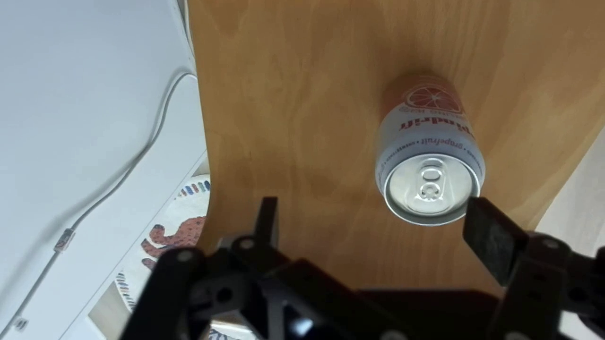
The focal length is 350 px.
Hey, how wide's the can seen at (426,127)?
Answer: Somewhere near 2.6 inches.
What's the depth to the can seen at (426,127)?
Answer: Somewhere near 8.6 inches.
